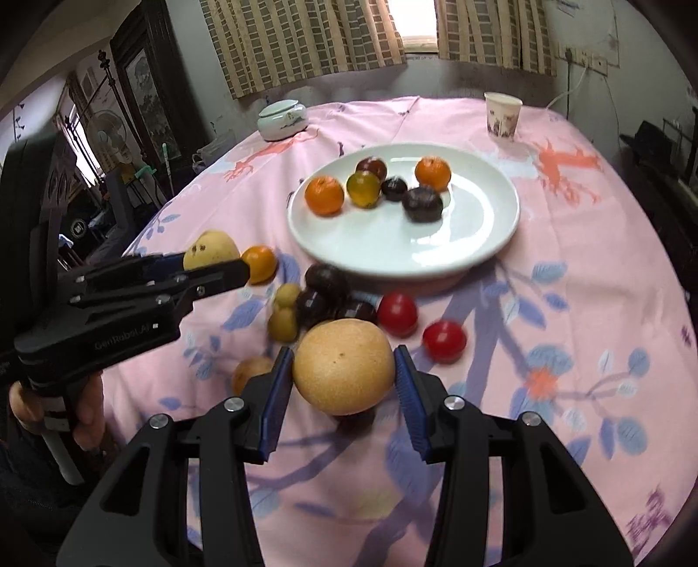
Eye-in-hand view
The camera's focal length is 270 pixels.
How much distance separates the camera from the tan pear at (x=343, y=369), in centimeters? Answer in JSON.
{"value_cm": 10.2}
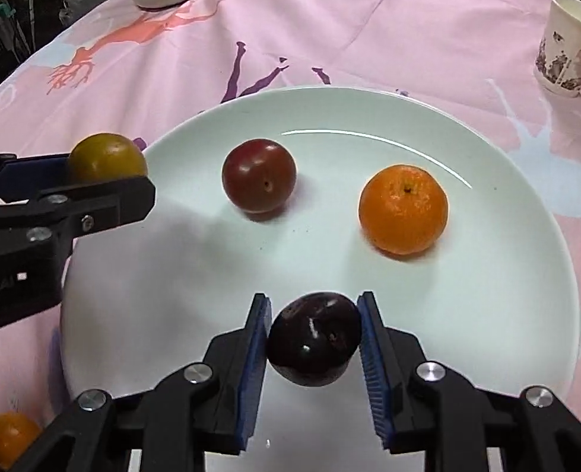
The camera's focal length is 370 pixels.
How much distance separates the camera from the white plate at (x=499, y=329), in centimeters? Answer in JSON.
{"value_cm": 15.3}
